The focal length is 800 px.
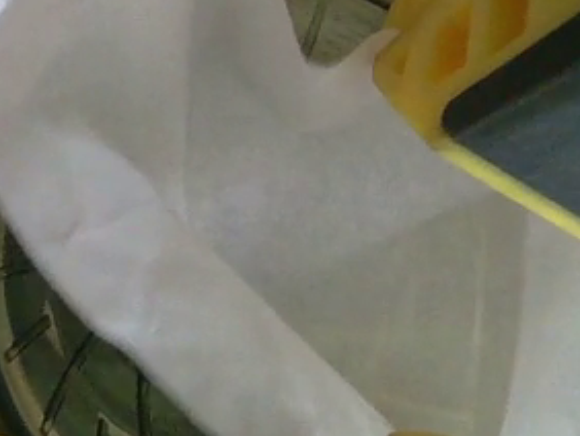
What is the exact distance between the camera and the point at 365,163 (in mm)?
131

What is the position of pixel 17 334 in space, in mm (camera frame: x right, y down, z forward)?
(-41, 18, 119)

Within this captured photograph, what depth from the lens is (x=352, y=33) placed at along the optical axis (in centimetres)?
14.8

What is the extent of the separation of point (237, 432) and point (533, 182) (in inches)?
1.89

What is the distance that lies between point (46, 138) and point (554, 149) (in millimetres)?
58

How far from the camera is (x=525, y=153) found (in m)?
0.090

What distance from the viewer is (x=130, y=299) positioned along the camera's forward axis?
3.86 inches

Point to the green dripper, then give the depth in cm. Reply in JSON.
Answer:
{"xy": [105, 434], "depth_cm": 13.1}

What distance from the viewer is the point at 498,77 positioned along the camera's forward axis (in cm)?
8.6

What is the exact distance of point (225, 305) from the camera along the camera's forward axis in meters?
0.104

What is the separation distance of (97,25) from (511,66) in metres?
0.052

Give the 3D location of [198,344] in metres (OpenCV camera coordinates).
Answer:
(-0.012, 0.016, 0.102)

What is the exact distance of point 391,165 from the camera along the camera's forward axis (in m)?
0.132

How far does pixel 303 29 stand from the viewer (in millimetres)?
148

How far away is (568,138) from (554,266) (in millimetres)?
55
